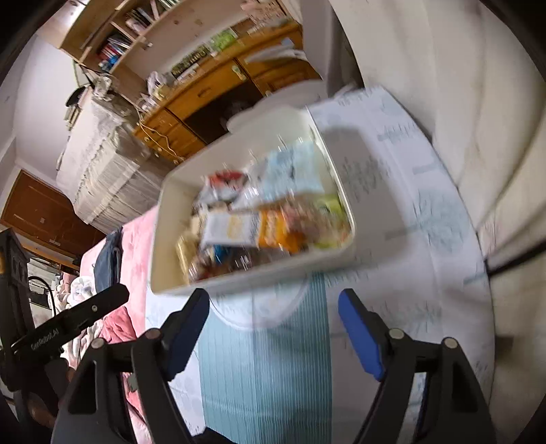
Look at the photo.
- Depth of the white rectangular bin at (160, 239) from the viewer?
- About 34 cm.
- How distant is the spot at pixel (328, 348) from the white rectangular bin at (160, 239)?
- About 33 cm.
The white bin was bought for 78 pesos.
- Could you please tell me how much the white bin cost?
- 78 pesos
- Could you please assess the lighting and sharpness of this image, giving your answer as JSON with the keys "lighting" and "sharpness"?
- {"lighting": "bright enough to see the scene clearly", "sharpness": "mostly clear"}
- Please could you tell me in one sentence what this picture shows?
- The picture shows a white bin of mixed packaged items on a patterned cloth in a room, seen from above with black gripper parts in the foreground.
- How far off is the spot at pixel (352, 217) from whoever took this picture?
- About 18 cm.
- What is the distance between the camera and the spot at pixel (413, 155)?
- About 25 cm.
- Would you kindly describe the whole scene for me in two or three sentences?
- A white rectangular bin full of assorted packaged items sits on a surface covered with a patterned cloth, with black gripper parts visible along the lower edge. Behind it is a wooden desk with drawers, and shelves holding books can be seen at the top left. Pale curtain-like fabric hangs along the right side.
